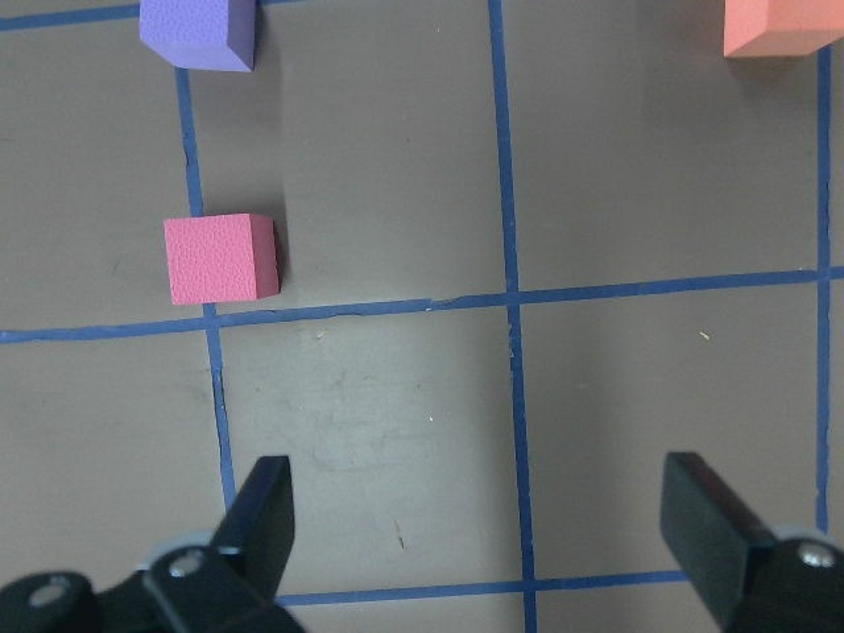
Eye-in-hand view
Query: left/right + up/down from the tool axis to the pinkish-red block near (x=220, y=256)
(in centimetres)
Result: left 16.4 cm, up 2.3 cm
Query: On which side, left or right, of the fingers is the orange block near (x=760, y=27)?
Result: right
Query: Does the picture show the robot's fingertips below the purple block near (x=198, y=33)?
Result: yes
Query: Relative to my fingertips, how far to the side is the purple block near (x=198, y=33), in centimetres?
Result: left 17.1 cm
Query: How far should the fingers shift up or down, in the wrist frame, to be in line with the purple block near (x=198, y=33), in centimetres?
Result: up 16.8 cm
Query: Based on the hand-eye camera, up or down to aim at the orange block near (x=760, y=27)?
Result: up
